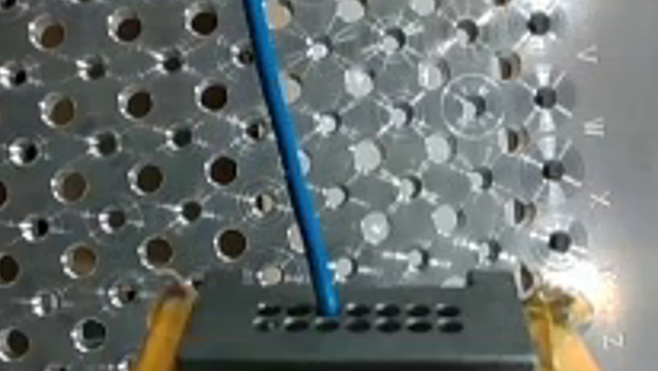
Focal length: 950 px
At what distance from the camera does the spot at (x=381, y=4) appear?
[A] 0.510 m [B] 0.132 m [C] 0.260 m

C

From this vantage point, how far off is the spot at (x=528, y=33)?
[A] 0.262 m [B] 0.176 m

A

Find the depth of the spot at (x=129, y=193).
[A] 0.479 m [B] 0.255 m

B

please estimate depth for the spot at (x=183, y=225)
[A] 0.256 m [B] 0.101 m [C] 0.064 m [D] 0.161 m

A

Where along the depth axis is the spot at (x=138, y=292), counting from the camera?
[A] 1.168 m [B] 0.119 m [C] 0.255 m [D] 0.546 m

C

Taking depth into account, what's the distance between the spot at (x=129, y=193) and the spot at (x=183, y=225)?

0.016 m

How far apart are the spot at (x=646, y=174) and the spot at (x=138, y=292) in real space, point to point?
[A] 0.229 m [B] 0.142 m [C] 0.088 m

B

